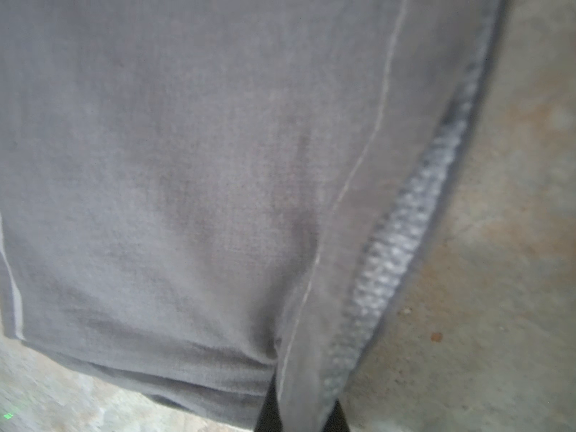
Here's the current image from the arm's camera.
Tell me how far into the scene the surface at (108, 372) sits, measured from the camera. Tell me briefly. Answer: The estimated depth of the surface at (108, 372) from the camera is 0.128 m.
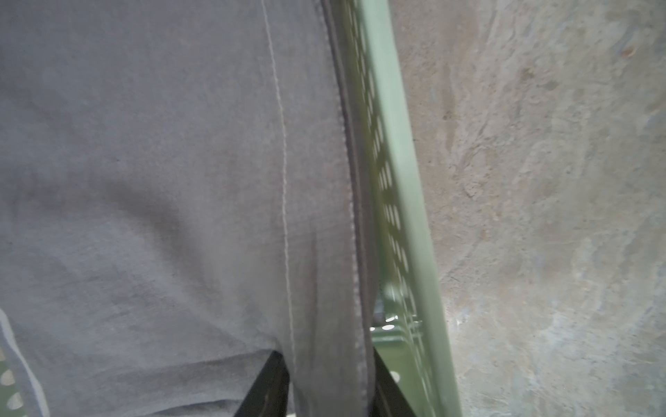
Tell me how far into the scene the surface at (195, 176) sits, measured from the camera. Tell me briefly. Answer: The estimated depth of the surface at (195, 176) from the camera is 0.082 m.
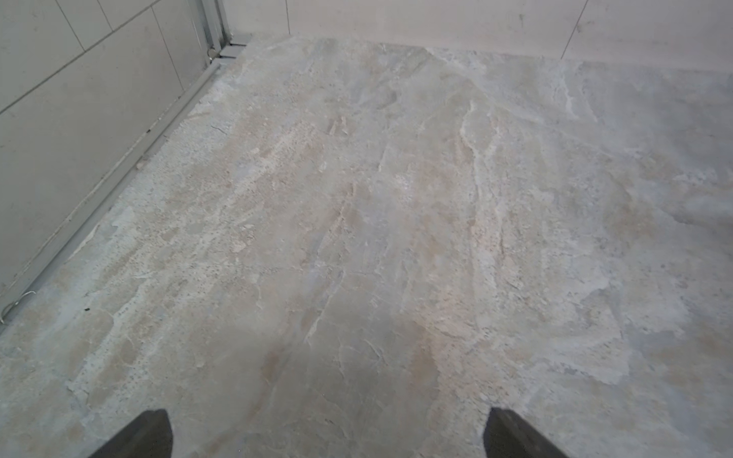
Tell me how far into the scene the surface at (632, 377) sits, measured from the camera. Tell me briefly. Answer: The estimated depth of the surface at (632, 377) from the camera is 0.165 m.
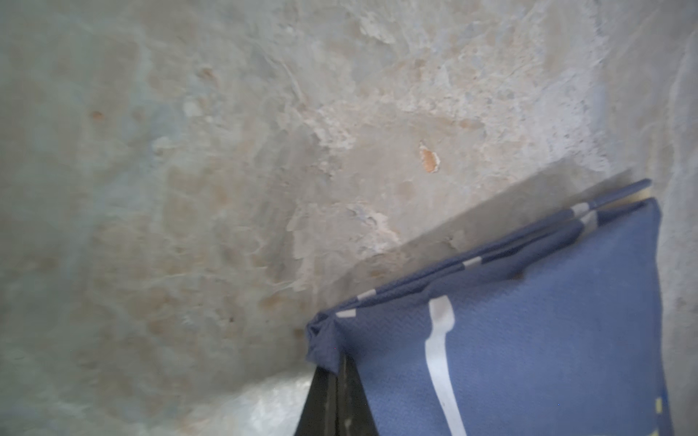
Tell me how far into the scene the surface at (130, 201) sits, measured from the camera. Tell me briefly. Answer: The estimated depth of the surface at (130, 201) from the camera is 0.083 m.
